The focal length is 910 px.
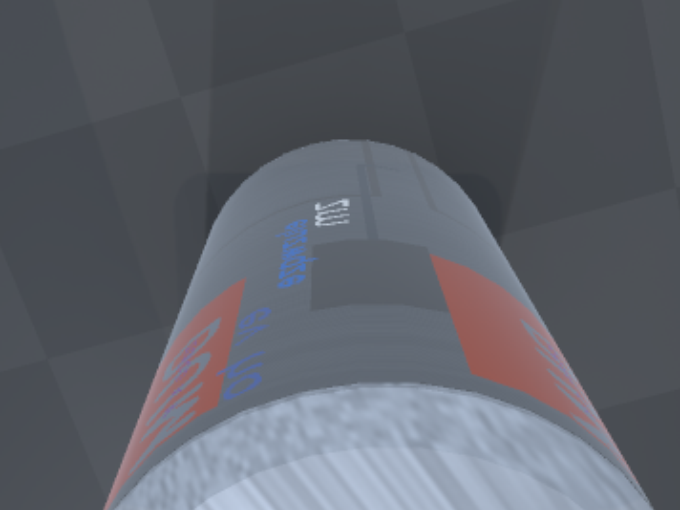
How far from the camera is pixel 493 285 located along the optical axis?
12.6 centimetres

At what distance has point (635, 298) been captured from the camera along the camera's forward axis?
21.2cm

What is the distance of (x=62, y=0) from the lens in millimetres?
187

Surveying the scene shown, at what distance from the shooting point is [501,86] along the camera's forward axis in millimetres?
195

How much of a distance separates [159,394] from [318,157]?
0.08m

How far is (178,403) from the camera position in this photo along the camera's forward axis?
10.0 centimetres

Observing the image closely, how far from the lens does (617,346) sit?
0.22 metres

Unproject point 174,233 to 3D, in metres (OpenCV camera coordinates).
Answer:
(-0.037, -0.005, 0.204)

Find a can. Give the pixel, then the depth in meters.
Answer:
[371,463], 0.084 meters

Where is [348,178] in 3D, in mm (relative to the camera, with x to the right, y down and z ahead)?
(2, -14, 162)

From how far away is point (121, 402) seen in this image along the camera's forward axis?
0.715 ft

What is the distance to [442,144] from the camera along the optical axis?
7.83 inches
